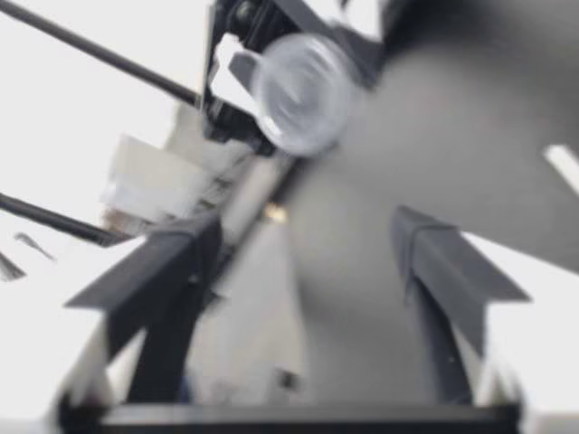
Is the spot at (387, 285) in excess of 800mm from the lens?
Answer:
no
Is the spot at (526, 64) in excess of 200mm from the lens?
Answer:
yes
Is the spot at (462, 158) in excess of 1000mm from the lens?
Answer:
no
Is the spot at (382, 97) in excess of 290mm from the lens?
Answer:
yes
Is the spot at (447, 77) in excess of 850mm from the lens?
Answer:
no
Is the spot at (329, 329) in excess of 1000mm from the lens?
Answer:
no
